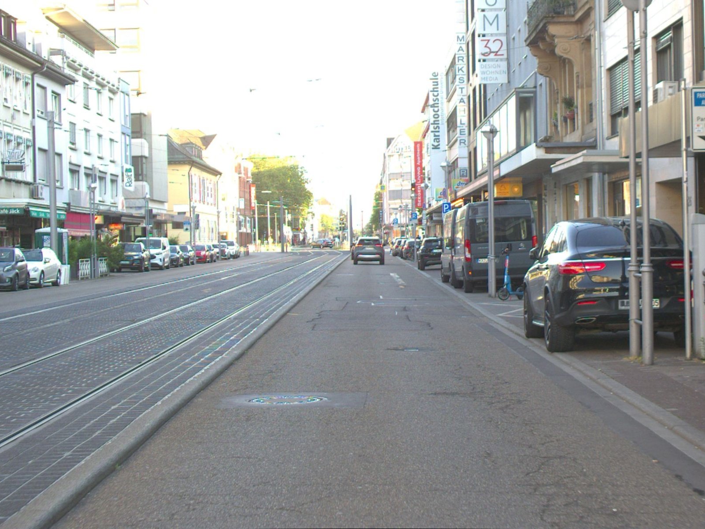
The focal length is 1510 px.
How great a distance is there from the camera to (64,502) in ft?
27.5

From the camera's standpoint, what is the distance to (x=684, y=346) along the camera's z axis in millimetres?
20015

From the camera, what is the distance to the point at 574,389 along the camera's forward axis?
1547cm

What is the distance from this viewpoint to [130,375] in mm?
16701

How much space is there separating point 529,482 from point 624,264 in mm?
9423

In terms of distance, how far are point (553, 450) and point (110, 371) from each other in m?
7.33

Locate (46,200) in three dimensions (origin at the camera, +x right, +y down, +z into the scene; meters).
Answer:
(-13.59, -2.82, 67.07)

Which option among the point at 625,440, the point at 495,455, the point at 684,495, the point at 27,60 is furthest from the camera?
the point at 27,60

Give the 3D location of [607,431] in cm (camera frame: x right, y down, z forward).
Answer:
(203, 132, 1200)

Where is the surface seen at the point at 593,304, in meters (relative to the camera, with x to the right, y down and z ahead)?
(2.97, 0.49, 18.60)

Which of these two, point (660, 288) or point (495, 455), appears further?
point (660, 288)

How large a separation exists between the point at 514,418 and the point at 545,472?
294cm

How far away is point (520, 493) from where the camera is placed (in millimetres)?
9146

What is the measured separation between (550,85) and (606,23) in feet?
47.0

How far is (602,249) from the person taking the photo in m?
18.9

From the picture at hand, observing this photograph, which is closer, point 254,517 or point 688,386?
point 254,517

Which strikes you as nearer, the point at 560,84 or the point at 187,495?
the point at 187,495

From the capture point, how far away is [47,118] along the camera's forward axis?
74.8 metres

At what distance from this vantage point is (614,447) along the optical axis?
11.0 m

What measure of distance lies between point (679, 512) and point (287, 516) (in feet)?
7.22

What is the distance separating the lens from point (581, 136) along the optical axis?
48.7 meters

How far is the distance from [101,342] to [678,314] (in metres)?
8.93

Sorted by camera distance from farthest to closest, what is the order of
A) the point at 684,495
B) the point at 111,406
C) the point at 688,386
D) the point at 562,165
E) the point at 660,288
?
the point at 562,165
the point at 660,288
the point at 688,386
the point at 111,406
the point at 684,495
